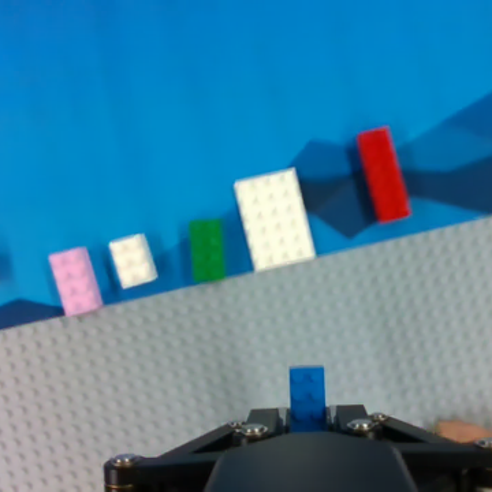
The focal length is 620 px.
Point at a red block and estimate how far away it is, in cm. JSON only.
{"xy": [388, 193], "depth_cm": 31.6}
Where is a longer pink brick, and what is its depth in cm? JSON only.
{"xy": [70, 261], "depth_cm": 31.5}
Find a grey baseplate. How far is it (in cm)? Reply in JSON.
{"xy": [425, 313], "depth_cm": 32.9}
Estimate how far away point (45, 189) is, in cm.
32.4
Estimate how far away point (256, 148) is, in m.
0.325
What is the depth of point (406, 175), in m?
0.326
